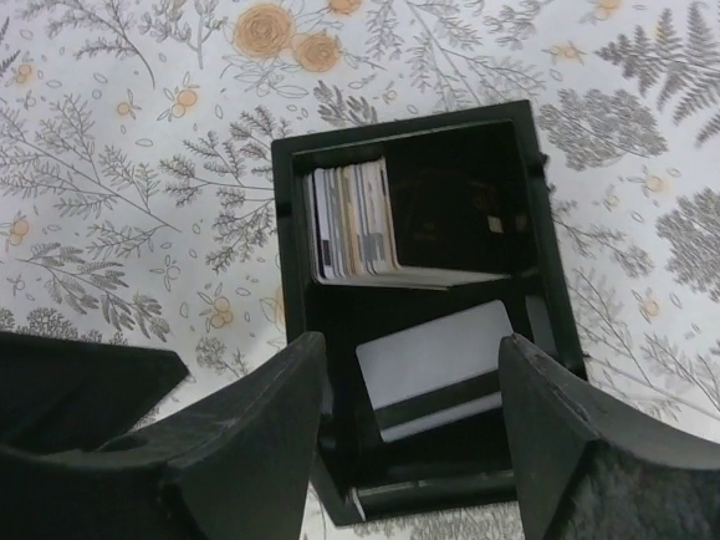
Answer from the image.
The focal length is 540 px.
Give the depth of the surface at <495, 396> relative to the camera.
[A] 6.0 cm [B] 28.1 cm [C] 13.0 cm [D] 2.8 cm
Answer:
B
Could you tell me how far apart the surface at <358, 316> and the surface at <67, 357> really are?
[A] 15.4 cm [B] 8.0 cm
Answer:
A
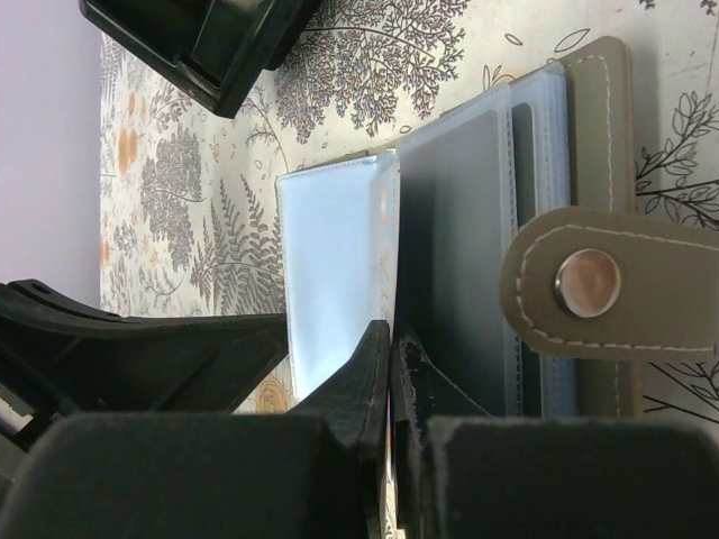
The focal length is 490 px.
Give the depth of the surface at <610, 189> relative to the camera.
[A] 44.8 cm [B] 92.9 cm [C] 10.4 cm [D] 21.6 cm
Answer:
C
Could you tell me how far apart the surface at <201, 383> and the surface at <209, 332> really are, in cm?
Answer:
2.2 cm.
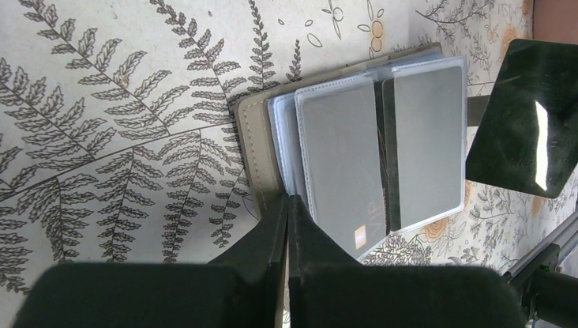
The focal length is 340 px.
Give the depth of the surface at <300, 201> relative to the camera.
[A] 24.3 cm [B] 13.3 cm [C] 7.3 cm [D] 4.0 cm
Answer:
B
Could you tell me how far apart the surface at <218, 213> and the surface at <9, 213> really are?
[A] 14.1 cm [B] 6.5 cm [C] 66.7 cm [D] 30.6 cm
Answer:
B
